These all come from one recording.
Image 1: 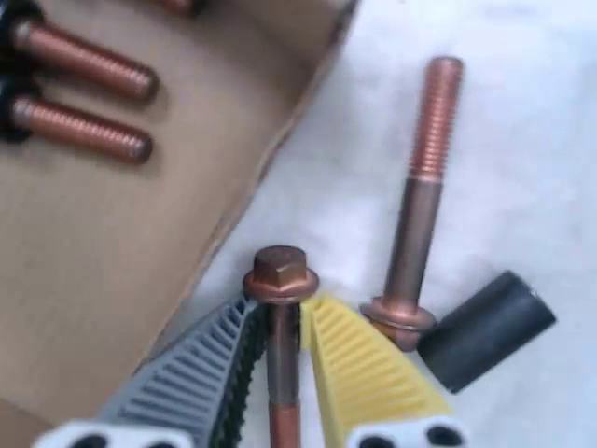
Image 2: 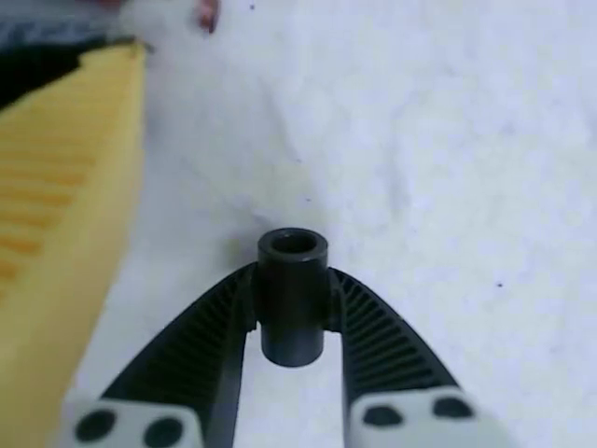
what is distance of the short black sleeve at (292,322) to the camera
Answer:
Somewhere near 4.7 inches.
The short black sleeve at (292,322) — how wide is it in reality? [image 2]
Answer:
roughly 0.8 inches
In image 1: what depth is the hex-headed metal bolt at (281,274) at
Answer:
4.6 inches, roughly.
